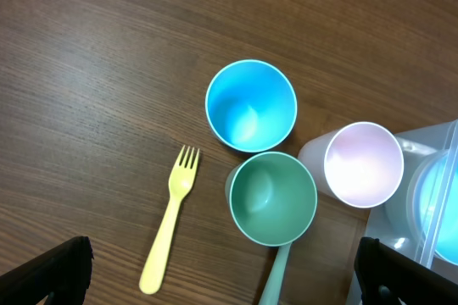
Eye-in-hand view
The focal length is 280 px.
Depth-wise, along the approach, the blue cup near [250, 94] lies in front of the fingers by 21.4cm.
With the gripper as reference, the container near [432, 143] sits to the right.
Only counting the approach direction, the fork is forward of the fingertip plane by 18.7cm.
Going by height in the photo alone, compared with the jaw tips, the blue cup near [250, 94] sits higher.
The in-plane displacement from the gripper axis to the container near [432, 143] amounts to 20.2cm right and 3.6cm down.
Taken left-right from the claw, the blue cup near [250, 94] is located 2.7cm right.
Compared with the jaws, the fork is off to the left.
